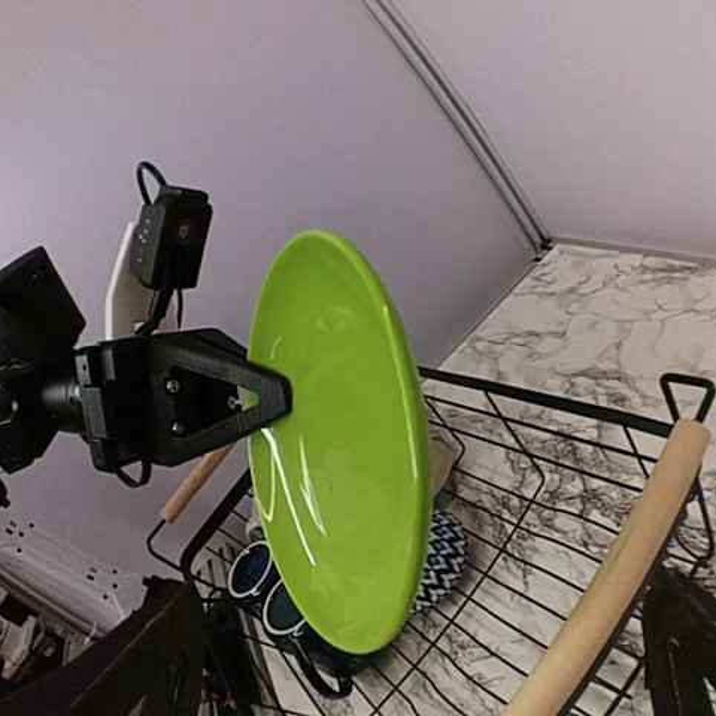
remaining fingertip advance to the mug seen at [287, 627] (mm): 186
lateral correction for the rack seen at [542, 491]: right
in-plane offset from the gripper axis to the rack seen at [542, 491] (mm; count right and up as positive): (124, -242)
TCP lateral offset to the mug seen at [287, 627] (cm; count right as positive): -10.9
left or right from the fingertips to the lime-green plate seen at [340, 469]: left
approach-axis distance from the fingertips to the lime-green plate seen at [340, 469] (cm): 9.3
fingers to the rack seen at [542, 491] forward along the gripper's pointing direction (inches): 12.2
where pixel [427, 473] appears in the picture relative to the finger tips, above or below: above
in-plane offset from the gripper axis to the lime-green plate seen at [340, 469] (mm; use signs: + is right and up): (-29, -37)
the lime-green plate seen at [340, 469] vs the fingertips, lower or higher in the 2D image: higher
